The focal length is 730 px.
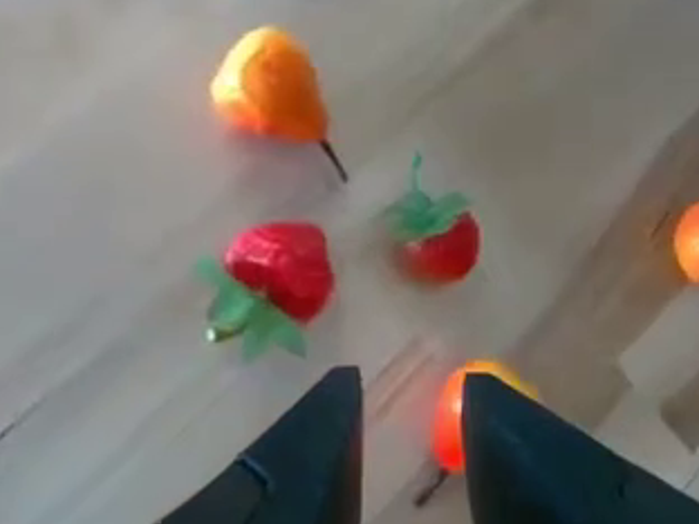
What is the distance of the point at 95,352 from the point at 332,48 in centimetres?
12.5

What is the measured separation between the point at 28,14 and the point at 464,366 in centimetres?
17.7

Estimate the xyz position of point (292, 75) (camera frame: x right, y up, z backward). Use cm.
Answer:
(-1.7, 5.4, -21.4)

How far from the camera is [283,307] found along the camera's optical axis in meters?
0.21

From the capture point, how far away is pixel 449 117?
0.827 ft

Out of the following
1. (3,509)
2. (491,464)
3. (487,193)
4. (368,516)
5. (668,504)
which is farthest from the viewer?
(487,193)

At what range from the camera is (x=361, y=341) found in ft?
0.77

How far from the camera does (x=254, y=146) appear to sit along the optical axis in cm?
23.5

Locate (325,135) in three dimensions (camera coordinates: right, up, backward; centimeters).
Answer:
(-0.7, 4.0, -23.0)

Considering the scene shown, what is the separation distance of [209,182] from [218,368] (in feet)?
0.19

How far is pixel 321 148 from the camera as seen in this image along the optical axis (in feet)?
0.79

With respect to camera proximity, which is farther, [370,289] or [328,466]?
[370,289]

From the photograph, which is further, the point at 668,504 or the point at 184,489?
the point at 184,489

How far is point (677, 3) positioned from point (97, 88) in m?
0.22

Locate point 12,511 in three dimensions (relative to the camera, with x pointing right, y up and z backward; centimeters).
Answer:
(-9.6, -7.1, -20.3)

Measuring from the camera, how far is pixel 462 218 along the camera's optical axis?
228mm

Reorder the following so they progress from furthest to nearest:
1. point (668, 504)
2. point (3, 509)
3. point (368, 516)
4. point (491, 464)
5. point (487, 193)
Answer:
point (487, 193), point (368, 516), point (3, 509), point (491, 464), point (668, 504)

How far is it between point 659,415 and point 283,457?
0.22m

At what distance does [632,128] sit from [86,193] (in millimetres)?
192

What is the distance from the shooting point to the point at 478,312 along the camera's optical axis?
0.803 feet

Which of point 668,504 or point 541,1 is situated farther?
point 541,1

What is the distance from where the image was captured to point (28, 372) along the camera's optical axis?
20.9cm

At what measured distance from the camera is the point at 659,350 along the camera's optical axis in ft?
0.85
